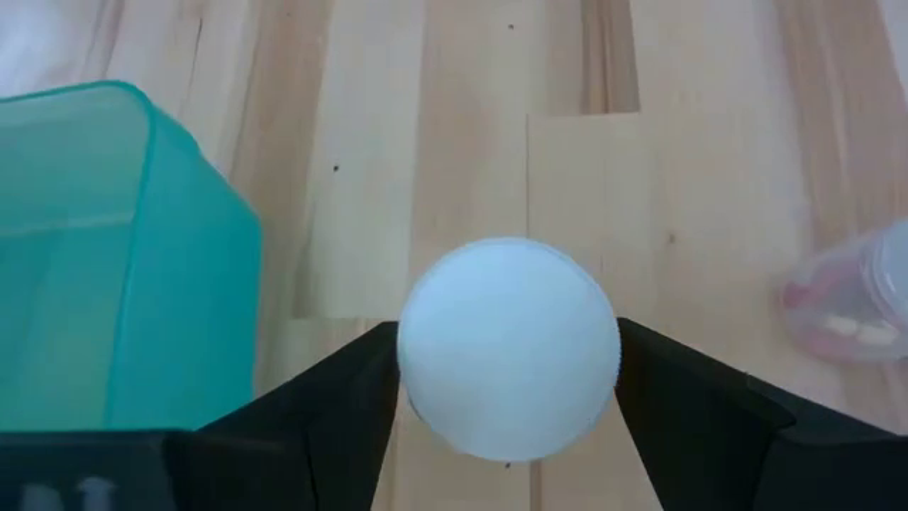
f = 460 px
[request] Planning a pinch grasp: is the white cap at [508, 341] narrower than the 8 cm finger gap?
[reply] Yes
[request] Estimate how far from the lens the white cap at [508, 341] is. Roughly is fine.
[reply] 9 cm
